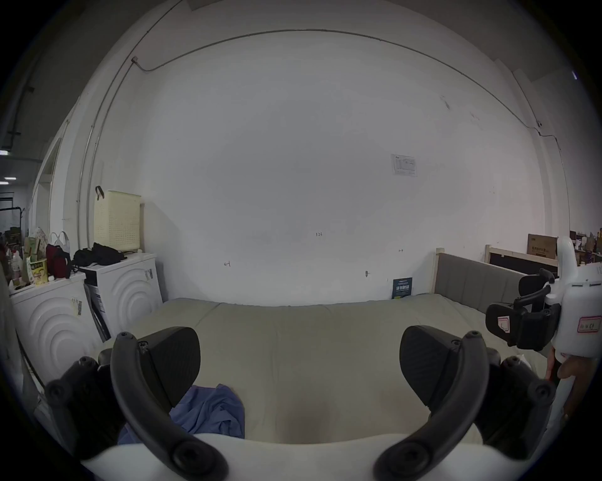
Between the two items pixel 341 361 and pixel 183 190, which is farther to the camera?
pixel 183 190

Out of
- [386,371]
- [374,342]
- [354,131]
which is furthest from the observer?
[354,131]

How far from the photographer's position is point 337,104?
42.42 inches

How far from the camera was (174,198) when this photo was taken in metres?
1.135

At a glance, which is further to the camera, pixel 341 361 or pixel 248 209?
pixel 248 209

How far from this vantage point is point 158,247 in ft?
3.828

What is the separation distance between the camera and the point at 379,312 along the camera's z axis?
3.136 ft

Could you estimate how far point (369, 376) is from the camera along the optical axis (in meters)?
0.480

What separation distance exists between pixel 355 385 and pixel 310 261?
31.73 inches

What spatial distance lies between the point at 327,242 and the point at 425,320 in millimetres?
773

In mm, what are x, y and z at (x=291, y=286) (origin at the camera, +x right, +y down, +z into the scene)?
(-67, 303, 1180)

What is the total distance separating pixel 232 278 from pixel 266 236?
0.394 metres

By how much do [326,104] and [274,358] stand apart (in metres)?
1.597

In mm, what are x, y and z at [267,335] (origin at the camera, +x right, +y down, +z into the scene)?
(-164, 452, 772)

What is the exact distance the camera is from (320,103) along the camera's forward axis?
1.076m

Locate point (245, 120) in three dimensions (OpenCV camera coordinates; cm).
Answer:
(-41.1, -90.0, 108.5)

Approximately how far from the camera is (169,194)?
1.132 metres

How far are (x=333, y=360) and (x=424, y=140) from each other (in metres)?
1.663

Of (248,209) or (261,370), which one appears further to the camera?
(248,209)

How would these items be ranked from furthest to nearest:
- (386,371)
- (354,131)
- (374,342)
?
(354,131) → (374,342) → (386,371)

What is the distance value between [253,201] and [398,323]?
1144 millimetres

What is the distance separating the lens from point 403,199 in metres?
1.139

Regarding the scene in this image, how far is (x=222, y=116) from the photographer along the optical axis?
1.078m
